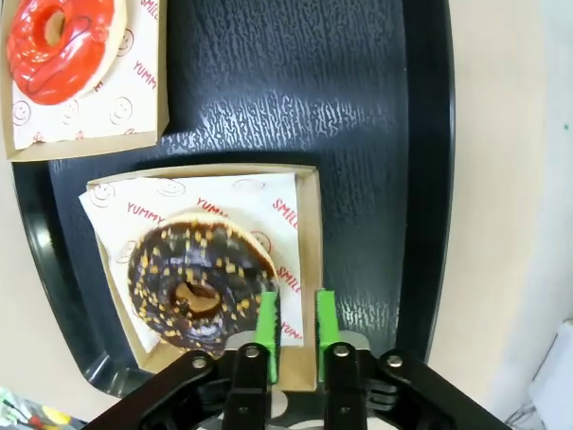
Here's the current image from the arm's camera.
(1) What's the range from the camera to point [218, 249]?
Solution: 16.1cm
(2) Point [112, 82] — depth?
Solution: 18.1cm
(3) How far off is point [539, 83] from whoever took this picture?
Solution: 16.9cm
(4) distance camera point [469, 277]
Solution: 21.8cm
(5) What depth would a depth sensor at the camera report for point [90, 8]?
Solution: 14.2cm
